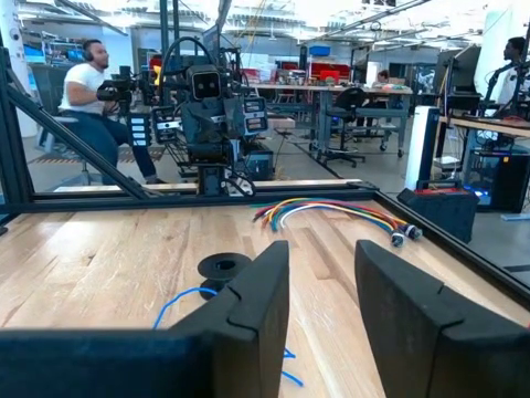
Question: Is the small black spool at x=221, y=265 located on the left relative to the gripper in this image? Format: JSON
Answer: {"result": true}

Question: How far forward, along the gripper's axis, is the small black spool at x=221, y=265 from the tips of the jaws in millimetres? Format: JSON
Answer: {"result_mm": 284}

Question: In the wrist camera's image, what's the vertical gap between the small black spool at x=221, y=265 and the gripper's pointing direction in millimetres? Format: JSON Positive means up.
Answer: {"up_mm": -178}

